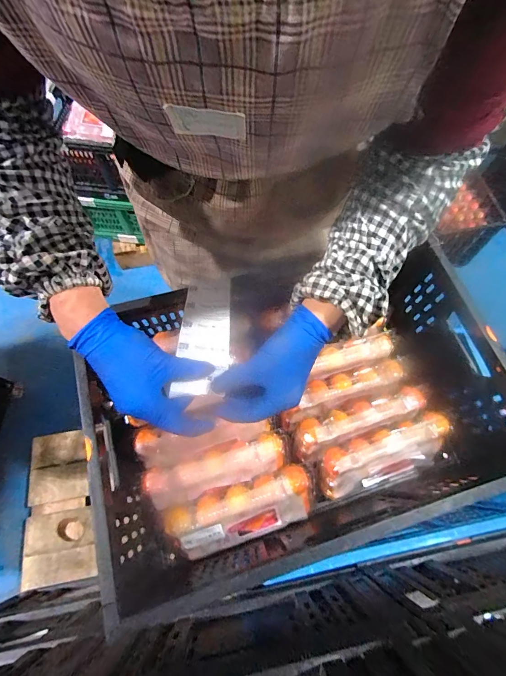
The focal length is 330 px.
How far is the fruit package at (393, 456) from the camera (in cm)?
55.0
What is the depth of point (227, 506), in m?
0.468
